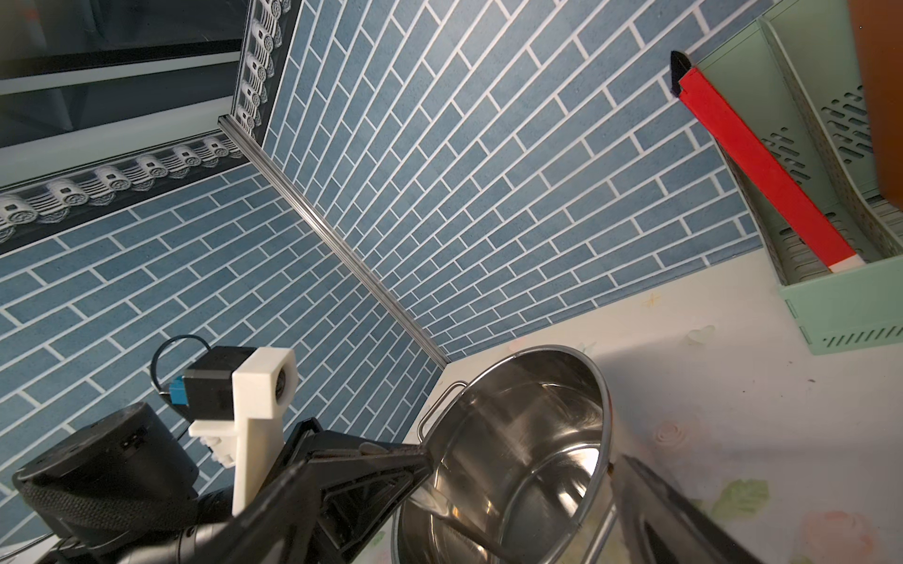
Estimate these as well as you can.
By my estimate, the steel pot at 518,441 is 45.9 centimetres from the camera.
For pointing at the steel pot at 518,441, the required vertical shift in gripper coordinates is down.
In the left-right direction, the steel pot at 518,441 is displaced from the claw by 8.9 centimetres right.
